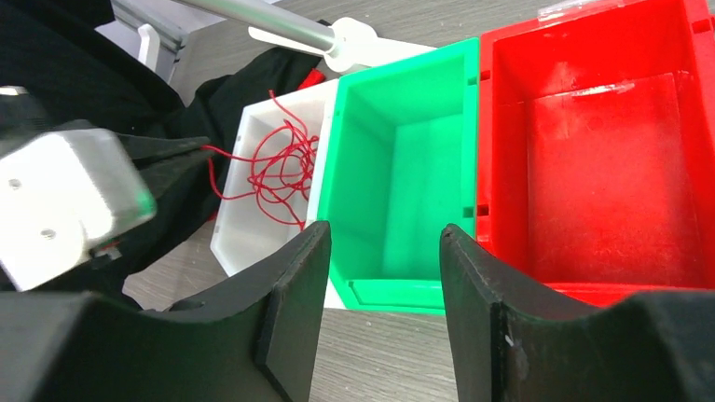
(1) Can u tell how long the green bin at (402,155) is
Roughly is fine. Don't use digits.
Solution: eighteen centimetres
(2) Which is the more faraway one, the green bin at (402,155) or the red bin at (618,214)?
Solution: the green bin
